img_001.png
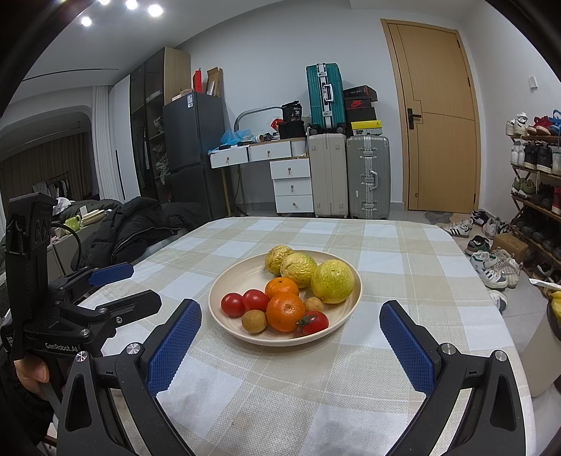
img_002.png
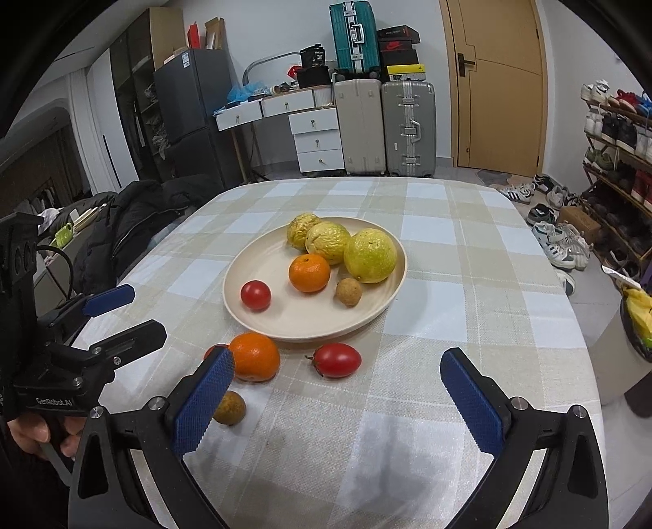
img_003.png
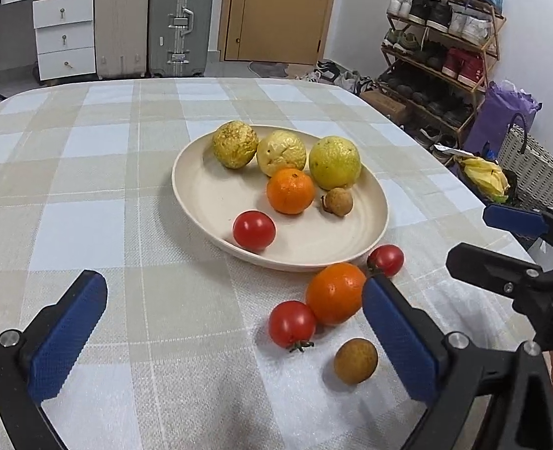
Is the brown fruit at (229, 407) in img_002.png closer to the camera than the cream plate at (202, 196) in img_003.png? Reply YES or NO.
YES
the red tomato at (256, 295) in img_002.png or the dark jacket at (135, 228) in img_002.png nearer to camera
the red tomato
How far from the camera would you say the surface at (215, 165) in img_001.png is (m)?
roughly 2.7 m
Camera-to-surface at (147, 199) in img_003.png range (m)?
roughly 0.3 m
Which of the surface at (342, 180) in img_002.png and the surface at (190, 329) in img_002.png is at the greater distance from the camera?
the surface at (342, 180) in img_002.png
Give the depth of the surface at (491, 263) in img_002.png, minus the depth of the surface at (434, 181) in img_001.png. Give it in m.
-2.2 m
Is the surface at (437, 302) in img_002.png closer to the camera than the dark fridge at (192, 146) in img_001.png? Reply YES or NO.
YES
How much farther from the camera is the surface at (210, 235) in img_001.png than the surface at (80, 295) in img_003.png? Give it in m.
0.6 m
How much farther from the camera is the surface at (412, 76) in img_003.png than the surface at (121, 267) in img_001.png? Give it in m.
1.8 m
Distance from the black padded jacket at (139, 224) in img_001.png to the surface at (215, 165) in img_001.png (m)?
roughly 2.0 m
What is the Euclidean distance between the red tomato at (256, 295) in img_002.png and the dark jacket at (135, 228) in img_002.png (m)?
roughly 0.8 m
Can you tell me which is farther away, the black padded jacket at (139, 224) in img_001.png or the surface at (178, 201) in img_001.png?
the surface at (178, 201) in img_001.png
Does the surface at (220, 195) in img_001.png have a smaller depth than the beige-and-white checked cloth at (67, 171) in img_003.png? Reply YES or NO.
NO
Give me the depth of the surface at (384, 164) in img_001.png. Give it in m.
roughly 1.9 m
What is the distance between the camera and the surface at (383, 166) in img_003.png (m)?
roughly 0.5 m
